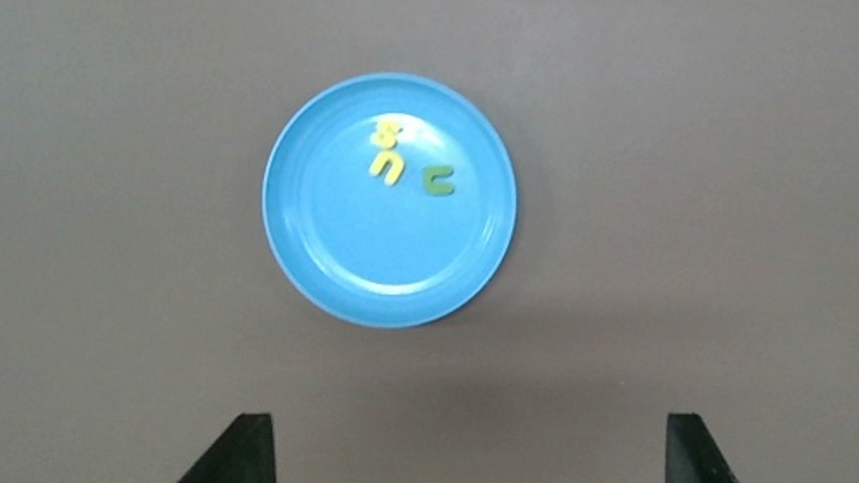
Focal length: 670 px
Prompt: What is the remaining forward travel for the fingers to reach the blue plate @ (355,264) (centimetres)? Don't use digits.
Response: thirty-seven centimetres

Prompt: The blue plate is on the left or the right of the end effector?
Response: left

